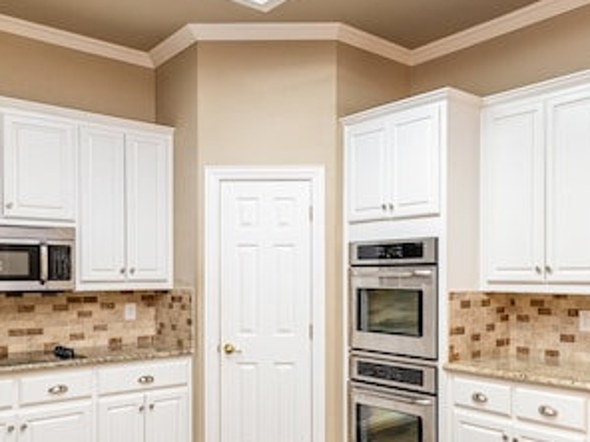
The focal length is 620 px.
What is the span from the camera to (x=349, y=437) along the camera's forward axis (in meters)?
3.87

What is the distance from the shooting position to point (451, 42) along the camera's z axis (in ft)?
13.8

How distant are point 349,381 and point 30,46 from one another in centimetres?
296

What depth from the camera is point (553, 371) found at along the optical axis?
293cm

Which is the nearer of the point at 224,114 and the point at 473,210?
the point at 473,210

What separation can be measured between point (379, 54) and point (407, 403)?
238 centimetres

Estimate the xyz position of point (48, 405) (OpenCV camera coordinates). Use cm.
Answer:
(-137, 105, 361)

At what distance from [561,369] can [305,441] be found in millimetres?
1703

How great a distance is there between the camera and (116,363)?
3.83 m

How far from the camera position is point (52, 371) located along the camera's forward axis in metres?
3.65

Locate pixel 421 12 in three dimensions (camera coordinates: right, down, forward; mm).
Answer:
(791, -1263, 3840)

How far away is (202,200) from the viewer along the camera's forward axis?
4.11m

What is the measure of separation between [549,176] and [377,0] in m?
1.46

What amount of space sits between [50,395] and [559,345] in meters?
2.91

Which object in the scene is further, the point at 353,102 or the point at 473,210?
the point at 353,102

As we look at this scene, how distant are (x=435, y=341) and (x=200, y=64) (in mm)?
2338

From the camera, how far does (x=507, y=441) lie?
9.64 ft

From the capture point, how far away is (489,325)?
3.53m

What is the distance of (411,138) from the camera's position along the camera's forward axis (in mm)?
3595

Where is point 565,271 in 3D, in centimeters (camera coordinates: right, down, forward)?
(140, 26, 302)
